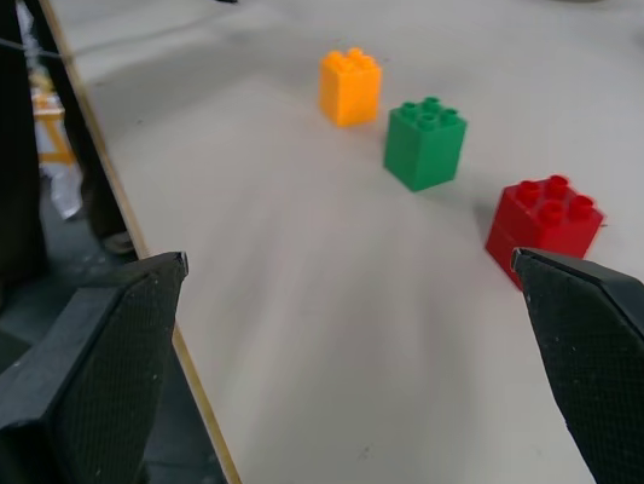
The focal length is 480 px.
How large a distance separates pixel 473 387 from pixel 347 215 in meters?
0.111

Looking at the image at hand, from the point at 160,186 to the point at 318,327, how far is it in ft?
0.435

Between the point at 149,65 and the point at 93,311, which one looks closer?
the point at 93,311

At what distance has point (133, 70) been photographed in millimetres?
386

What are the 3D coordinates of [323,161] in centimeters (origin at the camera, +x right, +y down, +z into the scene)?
(0.1, -5.0, 29.4)

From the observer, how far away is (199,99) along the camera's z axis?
350 millimetres

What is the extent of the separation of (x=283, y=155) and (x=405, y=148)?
0.077 metres

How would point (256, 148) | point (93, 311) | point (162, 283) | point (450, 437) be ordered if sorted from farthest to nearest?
point (256, 148) → point (450, 437) → point (162, 283) → point (93, 311)

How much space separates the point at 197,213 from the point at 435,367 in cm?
14.5

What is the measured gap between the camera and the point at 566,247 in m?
0.204

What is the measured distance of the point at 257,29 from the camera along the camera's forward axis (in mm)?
466

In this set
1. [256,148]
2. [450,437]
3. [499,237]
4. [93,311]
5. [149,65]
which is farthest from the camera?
[149,65]

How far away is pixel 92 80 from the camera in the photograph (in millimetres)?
370

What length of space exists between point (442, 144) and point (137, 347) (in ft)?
0.717

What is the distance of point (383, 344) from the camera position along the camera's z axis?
194 mm

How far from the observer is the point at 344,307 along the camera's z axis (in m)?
0.208

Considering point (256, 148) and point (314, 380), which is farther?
point (256, 148)

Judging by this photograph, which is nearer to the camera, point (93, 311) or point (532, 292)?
point (93, 311)

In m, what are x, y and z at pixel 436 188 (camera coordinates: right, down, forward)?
(0.066, -0.031, 0.275)

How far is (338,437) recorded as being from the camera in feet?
0.544

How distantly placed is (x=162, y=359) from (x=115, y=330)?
0.020m

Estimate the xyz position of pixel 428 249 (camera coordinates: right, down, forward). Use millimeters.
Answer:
(52, 4, 236)

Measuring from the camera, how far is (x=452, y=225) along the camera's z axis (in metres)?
0.251
